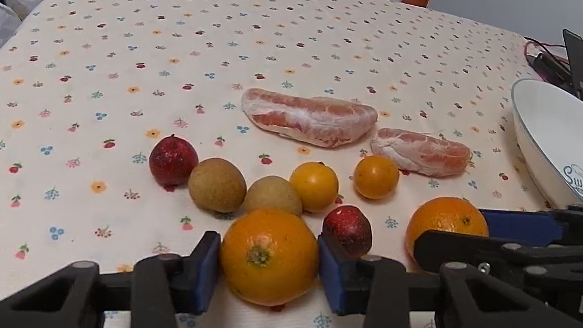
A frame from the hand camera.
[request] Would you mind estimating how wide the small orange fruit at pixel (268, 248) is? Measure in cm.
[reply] around 3.6 cm
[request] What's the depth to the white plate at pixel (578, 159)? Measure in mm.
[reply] around 286 mm
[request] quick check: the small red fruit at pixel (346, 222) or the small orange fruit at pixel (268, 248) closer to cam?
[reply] the small orange fruit
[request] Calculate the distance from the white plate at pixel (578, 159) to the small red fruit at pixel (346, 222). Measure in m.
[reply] around 0.286 m
